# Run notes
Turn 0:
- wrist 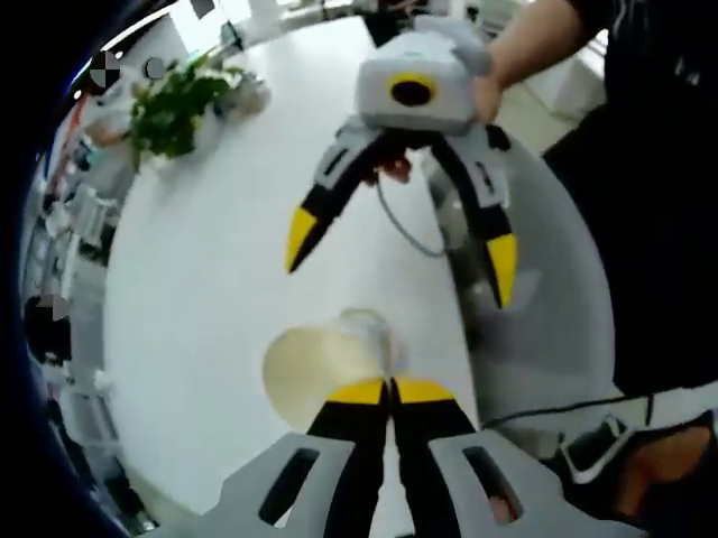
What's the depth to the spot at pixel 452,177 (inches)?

approximately 6.7 inches

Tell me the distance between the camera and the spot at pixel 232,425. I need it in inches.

approximately 11.9 inches

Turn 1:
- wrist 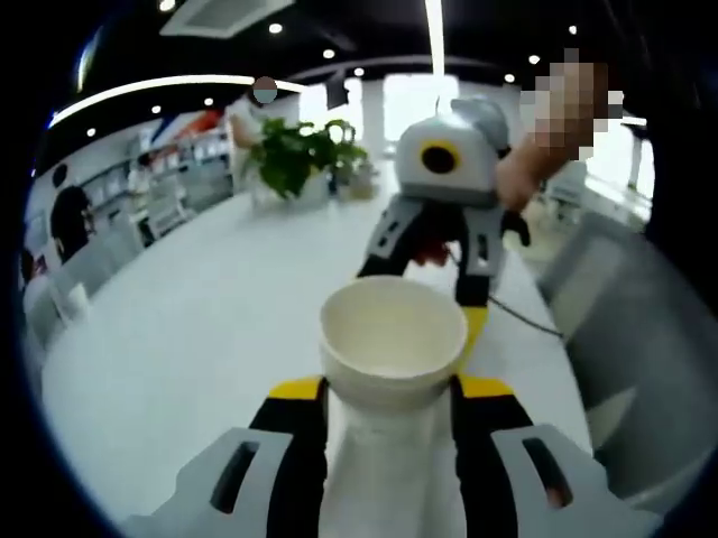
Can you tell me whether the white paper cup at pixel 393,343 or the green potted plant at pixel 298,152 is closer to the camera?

the white paper cup

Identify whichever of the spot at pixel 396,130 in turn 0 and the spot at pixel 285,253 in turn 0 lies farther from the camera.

the spot at pixel 285,253 in turn 0

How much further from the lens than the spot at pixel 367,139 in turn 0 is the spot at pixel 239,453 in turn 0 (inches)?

approximately 5.0 inches

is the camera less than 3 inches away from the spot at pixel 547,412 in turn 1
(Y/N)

N

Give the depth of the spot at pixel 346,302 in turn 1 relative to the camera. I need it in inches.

approximately 5.1 inches

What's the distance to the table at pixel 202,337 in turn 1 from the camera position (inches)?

approximately 10.0 inches

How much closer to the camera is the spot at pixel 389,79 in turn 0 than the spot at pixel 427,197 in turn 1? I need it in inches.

3.3 inches

